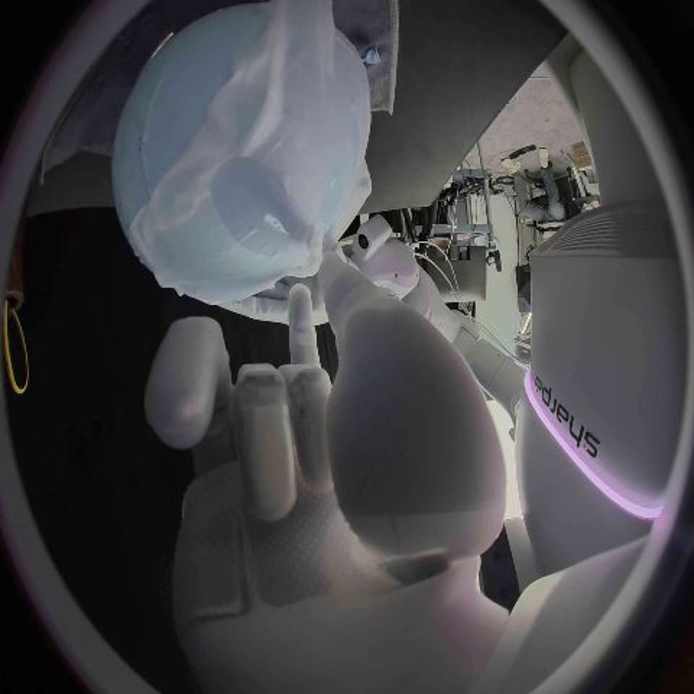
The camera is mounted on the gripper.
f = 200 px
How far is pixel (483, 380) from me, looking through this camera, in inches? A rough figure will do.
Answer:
Roughly 15 inches from the viewpoint.
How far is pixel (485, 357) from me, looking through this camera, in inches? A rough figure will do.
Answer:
Roughly 15 inches from the viewpoint.
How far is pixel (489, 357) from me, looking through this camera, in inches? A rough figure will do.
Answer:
Roughly 15 inches from the viewpoint.
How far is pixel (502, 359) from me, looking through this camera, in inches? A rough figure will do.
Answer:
Roughly 14 inches from the viewpoint.
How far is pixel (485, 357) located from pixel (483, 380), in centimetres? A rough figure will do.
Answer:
About 4 centimetres apart.
